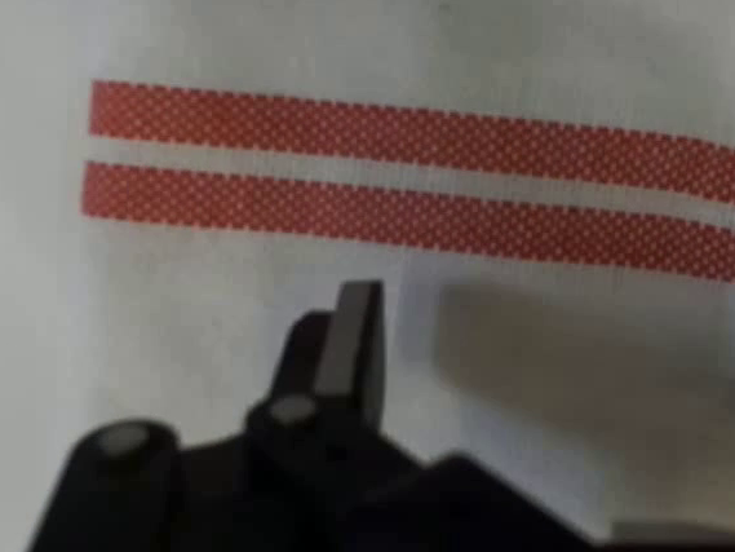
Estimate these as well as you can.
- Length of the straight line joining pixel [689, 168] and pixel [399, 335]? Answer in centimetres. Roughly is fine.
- Estimated: 6 cm.
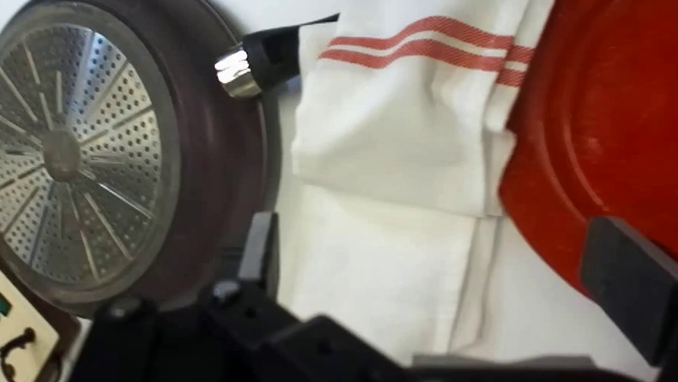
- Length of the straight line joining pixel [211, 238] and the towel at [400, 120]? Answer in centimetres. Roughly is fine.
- Estimated: 16 cm.
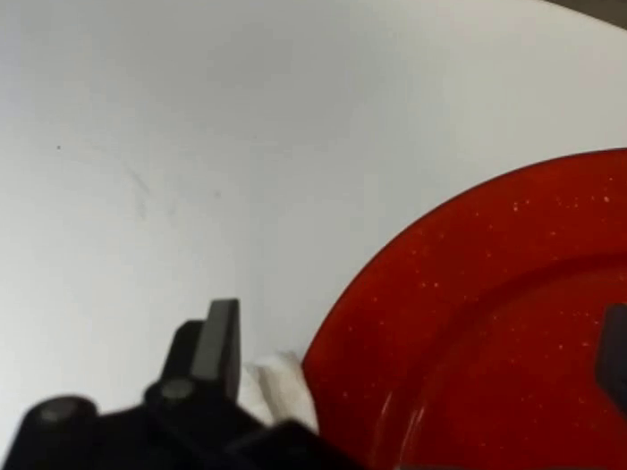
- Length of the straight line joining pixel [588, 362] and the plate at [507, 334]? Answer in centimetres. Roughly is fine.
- Estimated: 3 cm.
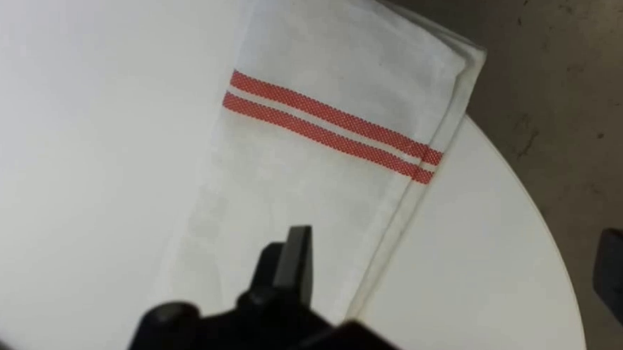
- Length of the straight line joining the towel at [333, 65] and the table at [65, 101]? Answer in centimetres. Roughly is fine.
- Estimated: 16 cm.
